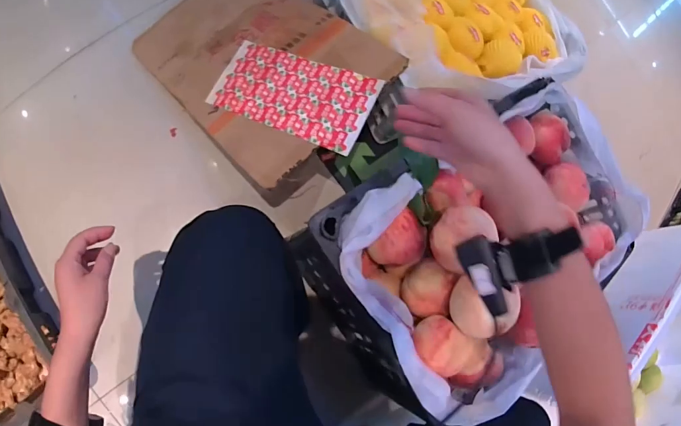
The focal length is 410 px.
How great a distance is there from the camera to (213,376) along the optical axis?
1.325 ft

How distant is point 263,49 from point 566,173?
1.770 ft

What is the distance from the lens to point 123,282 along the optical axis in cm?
62.9

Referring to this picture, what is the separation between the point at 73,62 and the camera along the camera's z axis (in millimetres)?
677

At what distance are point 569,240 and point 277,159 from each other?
1.357 ft

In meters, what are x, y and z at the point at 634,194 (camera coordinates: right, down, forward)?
(0.464, -0.037, 0.520)

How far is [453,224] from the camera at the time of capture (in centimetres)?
44.7

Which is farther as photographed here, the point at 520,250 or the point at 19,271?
the point at 19,271

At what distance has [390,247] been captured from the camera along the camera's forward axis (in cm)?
48.3

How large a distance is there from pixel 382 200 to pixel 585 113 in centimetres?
36.1

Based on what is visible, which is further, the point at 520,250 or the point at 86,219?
the point at 86,219

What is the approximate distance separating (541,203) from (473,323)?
0.651ft

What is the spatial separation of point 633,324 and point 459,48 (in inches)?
24.13

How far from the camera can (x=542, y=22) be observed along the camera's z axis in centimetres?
77.7

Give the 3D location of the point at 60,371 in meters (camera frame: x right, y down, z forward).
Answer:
(-0.262, 0.145, 0.295)

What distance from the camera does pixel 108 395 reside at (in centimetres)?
58.6

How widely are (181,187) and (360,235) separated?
37.5cm

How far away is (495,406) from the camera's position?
452 mm

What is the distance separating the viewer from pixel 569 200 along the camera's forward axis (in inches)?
21.93

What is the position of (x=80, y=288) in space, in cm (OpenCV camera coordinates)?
(-24.9, 6.9, 33.0)
